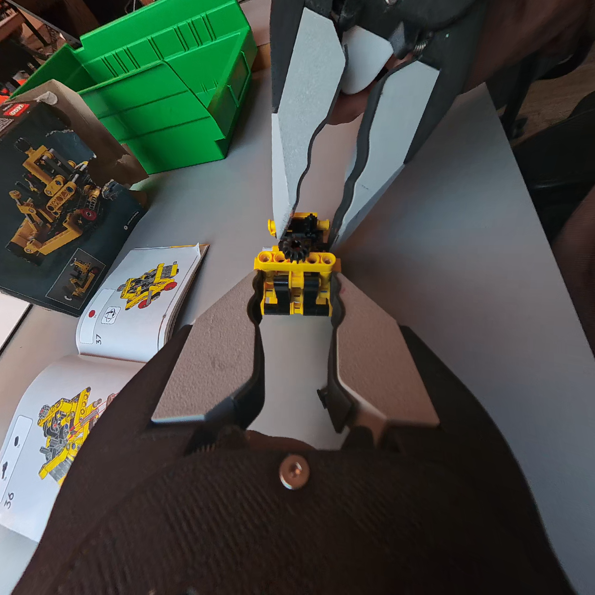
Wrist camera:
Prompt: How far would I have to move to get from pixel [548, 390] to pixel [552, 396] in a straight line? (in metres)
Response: 0.003 metres

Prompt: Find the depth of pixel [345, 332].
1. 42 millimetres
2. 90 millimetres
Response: 2. 90 millimetres

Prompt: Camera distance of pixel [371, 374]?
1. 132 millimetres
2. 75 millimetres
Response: 2. 75 millimetres

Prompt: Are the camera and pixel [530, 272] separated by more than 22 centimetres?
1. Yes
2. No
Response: 2. No

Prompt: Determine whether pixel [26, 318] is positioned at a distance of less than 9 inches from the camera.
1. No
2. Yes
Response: 1. No

